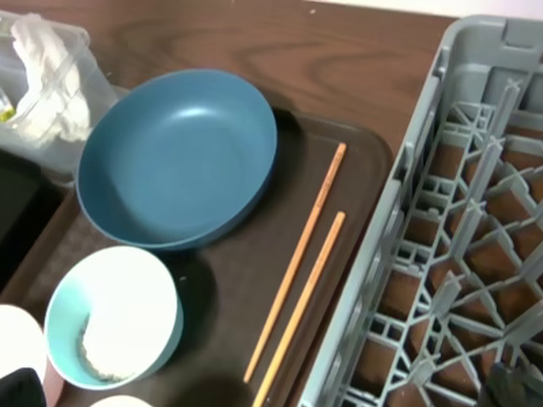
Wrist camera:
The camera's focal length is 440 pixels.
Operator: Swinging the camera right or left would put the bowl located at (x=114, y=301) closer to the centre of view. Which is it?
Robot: left
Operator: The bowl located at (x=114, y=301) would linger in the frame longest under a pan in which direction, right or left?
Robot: left
